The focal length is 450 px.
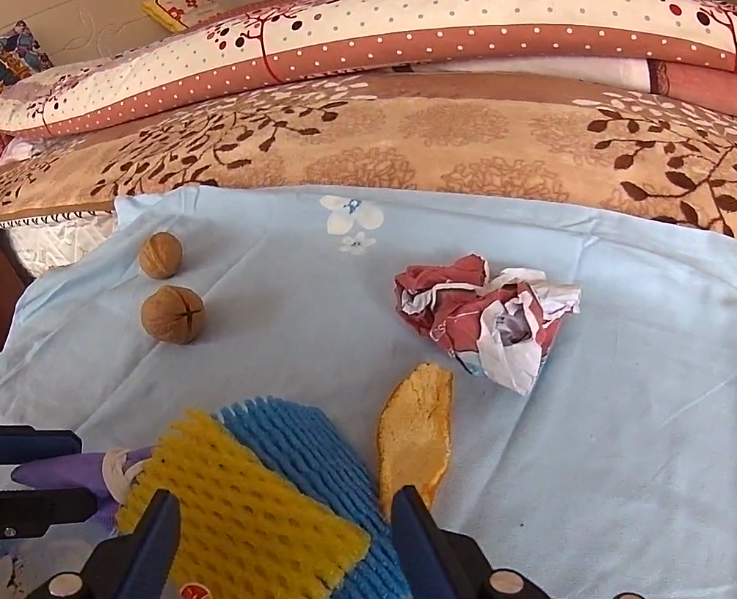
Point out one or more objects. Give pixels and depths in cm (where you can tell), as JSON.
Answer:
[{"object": "pale blue cloth", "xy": [621, 472], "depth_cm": 15.1}, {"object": "blue net", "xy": [313, 458]}, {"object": "crumpled red-and-white wrapper", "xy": [481, 318], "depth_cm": 16.8}, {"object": "yellow foam net", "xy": [247, 537]}]

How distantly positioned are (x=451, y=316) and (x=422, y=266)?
42 mm

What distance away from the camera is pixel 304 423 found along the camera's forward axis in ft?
0.532

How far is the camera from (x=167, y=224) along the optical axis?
334mm

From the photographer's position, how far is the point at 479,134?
0.376m

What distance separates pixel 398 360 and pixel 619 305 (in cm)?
12.4

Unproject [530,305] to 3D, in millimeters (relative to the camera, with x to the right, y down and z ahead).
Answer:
(62, 0, 167)

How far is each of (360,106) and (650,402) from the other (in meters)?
0.414

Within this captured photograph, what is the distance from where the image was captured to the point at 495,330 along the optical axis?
16.8 centimetres

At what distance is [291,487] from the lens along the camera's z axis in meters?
0.122

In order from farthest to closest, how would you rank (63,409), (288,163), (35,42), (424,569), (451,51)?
(35,42) > (451,51) > (288,163) > (63,409) > (424,569)

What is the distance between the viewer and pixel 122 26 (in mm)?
1386

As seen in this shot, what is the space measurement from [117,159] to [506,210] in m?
0.550

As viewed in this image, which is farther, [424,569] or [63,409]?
[63,409]

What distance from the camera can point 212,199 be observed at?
1.112 ft

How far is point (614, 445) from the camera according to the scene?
160 millimetres

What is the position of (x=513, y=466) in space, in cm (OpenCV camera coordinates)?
(5.9, 6.2, 16.2)
